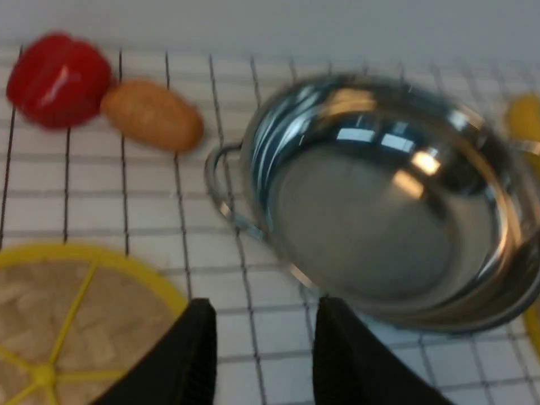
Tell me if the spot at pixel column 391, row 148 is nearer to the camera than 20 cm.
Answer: Nope.
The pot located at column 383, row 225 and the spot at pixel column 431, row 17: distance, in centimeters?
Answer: I'd say 26.0 cm.
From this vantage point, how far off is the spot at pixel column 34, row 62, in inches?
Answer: It's about 16.8 in away.
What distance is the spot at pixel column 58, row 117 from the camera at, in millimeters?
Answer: Looks like 438 mm.
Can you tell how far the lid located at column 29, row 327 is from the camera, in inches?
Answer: 13.2 in, roughly.
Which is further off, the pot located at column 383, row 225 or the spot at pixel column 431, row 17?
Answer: Looks like the spot at pixel column 431, row 17.
